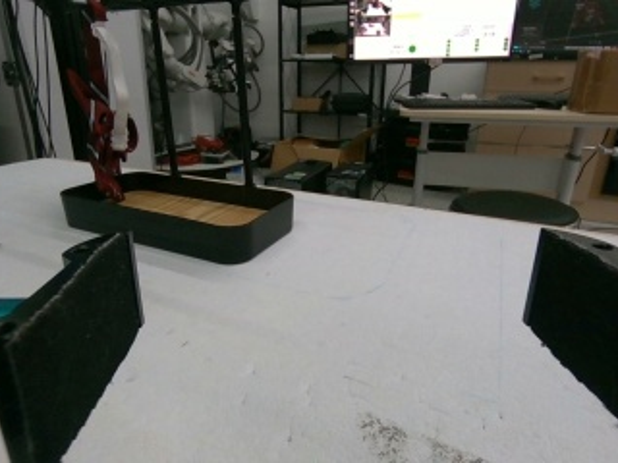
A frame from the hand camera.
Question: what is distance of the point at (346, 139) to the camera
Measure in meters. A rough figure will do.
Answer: around 2.76 meters

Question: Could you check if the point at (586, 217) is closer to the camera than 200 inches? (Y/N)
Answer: Y

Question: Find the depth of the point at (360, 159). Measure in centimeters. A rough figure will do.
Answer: around 284 centimeters

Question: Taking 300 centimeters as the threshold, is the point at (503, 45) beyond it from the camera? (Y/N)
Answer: N

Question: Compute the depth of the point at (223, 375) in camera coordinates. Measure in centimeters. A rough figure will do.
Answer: around 19 centimeters

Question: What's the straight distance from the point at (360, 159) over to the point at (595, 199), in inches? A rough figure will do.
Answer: around 52 inches

